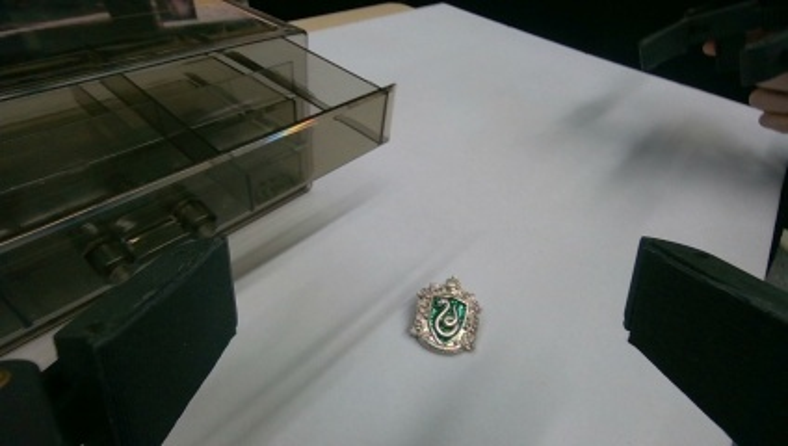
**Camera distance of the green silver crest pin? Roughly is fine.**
20 cm

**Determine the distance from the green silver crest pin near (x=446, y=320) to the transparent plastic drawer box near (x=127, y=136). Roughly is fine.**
17 cm

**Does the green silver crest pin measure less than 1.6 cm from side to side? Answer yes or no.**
No

